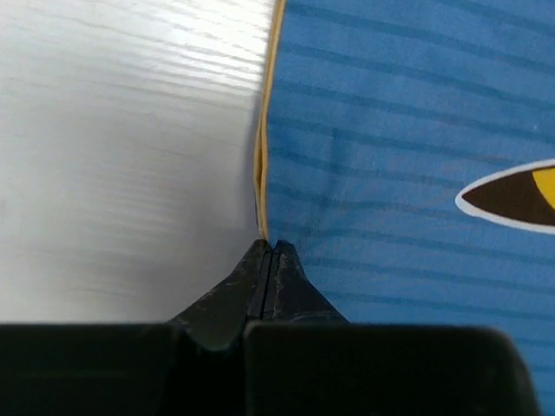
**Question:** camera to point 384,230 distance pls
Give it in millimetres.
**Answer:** 160 millimetres

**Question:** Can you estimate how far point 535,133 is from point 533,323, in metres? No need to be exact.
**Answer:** 0.08 metres

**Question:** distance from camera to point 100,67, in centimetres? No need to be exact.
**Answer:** 14 centimetres

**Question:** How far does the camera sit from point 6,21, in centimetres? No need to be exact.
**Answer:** 14 centimetres

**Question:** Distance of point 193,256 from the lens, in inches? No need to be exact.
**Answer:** 6 inches

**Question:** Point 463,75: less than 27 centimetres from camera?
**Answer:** Yes

